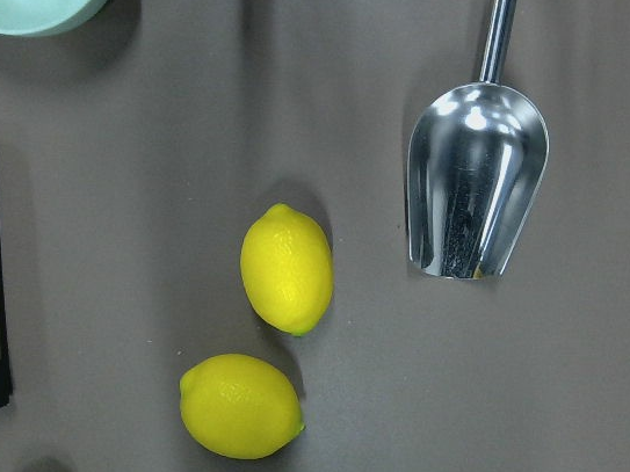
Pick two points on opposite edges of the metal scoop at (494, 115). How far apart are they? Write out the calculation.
Actual size ~ 7.9 cm
Opposite edges: (440, 97), (548, 133)
Size in pixels = sqrt((548 - 440)**2 + (133 - 97)**2) = 114 px
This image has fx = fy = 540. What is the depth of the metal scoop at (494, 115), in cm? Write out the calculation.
Distance from the camera = focal length * actual size / size in pixels = 540 * 7.9 / 114 = 37.4 cm
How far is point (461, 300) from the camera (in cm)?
41.6
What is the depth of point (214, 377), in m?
0.368
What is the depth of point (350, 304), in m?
0.416
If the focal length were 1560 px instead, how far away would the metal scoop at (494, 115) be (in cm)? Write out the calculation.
Distance from the camera = focal length * actual size / size in pixels = 1560 * 7.9 / 114 = 108.1 cm
